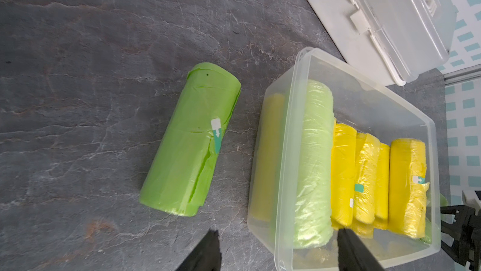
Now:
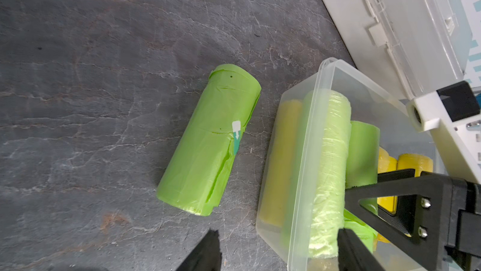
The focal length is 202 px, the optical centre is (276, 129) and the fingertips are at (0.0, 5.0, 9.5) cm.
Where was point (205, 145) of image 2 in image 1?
[184, 145]
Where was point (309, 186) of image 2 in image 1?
[291, 177]
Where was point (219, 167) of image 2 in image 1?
[200, 166]
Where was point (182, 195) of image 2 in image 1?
[163, 197]
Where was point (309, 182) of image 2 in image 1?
[290, 173]
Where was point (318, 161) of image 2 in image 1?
[300, 152]
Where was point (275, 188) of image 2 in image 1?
[263, 183]
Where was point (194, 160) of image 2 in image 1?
[174, 161]
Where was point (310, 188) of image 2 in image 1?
[292, 180]
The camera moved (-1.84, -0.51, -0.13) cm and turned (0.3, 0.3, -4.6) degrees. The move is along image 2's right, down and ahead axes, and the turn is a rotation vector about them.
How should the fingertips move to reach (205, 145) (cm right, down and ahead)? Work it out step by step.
Match in image 1: (184, 145)
Lens distortion: small
Without the rotation = (184, 145) rotated by (-0.3, -0.3, 4.6) degrees = (182, 139)
Parallax in x = 182 - 205 = -23 px
Pixels from centre = 182 - 276 = -94 px
Depth = (focal length * move right - pixels from centre * move ahead) / parallax = (202 * (-1.84) - (-94) * (-0.13)) / (-23) = (-371.68 - 12.22) / (-23) = -383.9 / (-23) = 16.7 cm
Right of the camera = (x - centre x) * depth / focal length = (205 - 276) * 16.7 / 202 = -5.9 cm
Down from the camera = (y - centre y) * depth / focal length = (145 - 129) * 16.7 / 202 = 1.3 cm
From the fingertips = (right, down, depth) - fingertips = (-5.9, 1.3, 16.7) - (0.0, 5.0, 9.5) = (-5.9, -3.7, 7.2) cm
Would closing now pinch that exact spot? no
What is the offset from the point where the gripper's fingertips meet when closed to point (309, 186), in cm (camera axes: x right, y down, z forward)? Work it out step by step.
Match in image 1: (291, 177)
Lens distortion: small
Without the rotation = (291, 177) rotated by (-0.3, -0.3, 4.6) degrees = (286, 179)
Parallax in x = 286 - 309 = -23 px
Pixels from centre = 286 - 276 = 10 px
Depth = (focal length * move right - pixels from centre * move ahead) / parallax = (202 * (-1.84) - 10 * (-0.13)) / (-23) = (-371.68 - (-1.3)) / (-23) = -370.38 / (-23) = 16.1 cm
Right of the camera ~ 2.6 cm
Down from the camera ~ 4.2 cm
From the fingertips = (right, down, depth) - fingertips = (2.6, 4.2, 16.1) - (0.0, 5.0, 9.5) = (2.6, -0.8, 6.6) cm
Would closing now pinch that exact spot? no
